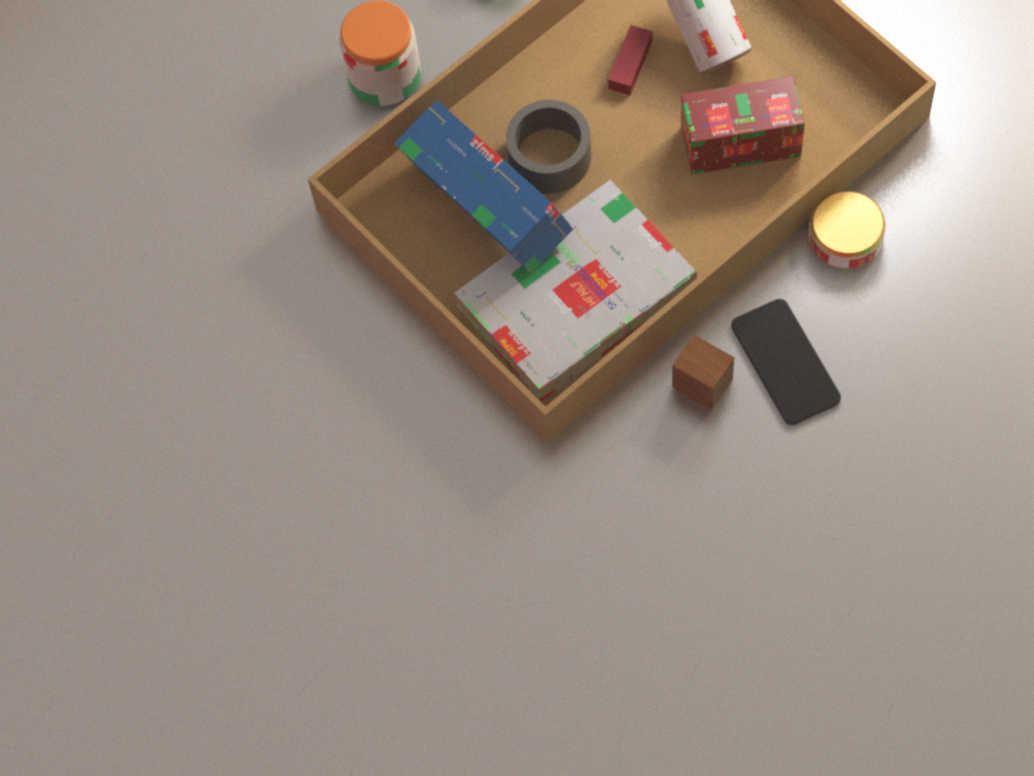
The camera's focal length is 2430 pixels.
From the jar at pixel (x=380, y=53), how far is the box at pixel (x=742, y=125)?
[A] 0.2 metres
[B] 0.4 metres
B
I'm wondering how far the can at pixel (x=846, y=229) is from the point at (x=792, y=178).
0.1 metres.
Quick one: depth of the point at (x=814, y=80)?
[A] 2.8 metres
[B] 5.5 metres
A
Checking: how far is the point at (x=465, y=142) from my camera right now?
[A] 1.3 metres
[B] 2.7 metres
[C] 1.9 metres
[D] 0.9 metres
B
